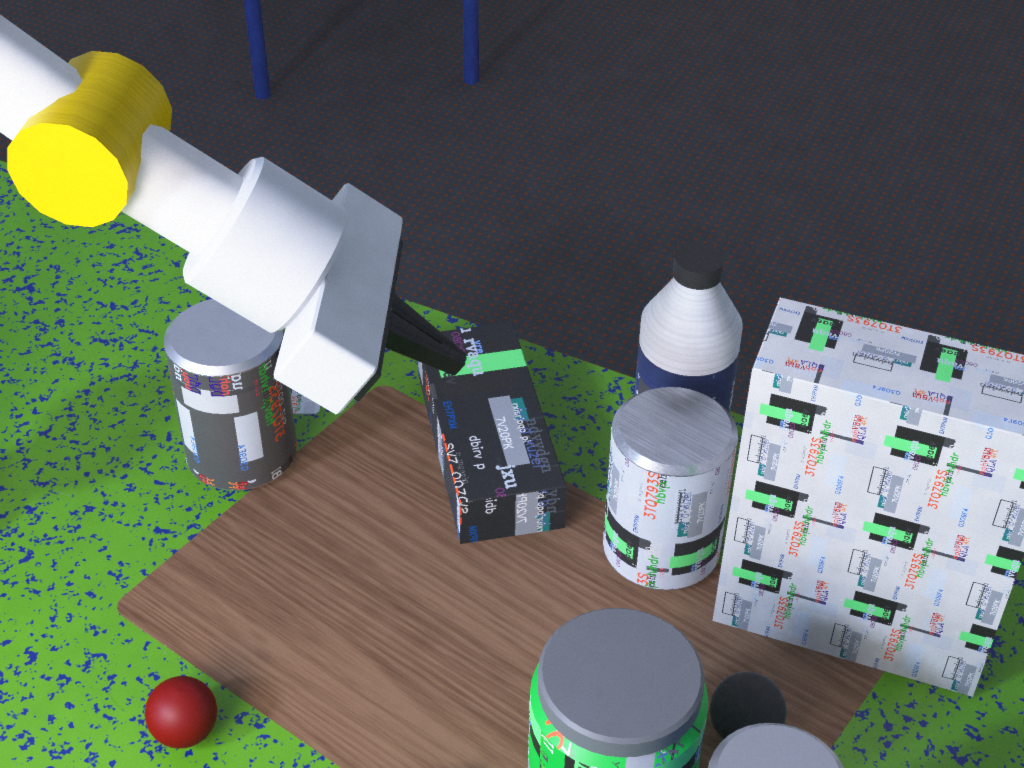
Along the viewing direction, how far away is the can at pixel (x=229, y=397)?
37.3 inches
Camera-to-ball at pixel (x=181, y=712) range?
33.1 inches
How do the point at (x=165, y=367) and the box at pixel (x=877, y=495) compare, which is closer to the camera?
the box at pixel (x=877, y=495)
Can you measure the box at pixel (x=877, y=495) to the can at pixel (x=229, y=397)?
15.5 inches
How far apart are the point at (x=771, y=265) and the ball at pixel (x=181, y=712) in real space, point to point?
68.5 inches
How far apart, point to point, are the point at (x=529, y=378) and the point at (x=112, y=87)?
15.5 inches
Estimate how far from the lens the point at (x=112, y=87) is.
28.3 inches
